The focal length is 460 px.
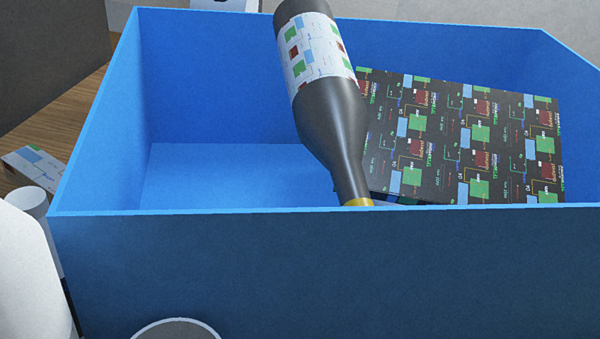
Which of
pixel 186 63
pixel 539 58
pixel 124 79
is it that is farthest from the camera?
pixel 539 58

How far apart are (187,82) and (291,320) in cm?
41.1

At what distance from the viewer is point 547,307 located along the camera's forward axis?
454mm

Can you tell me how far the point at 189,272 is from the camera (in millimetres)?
351

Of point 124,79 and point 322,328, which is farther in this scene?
point 124,79

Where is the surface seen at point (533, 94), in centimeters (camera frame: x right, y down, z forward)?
(36.6, -11.8, 72.4)

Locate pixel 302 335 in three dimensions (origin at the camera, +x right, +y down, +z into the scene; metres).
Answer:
(0.002, 0.154, 0.426)

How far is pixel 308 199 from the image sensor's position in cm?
67.0

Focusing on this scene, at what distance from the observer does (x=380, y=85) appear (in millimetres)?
547

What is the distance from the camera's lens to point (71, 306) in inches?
16.67

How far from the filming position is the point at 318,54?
1.599 feet

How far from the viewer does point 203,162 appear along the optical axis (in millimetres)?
712

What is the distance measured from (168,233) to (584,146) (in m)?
0.567

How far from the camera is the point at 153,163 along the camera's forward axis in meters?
0.698

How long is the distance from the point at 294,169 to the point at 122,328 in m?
0.391

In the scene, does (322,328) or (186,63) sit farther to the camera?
(186,63)

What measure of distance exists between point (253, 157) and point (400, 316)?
0.382 m

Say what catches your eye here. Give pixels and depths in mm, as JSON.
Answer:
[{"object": "bottle", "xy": [324, 94], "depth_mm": 453}, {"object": "book", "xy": [458, 143], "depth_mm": 510}]
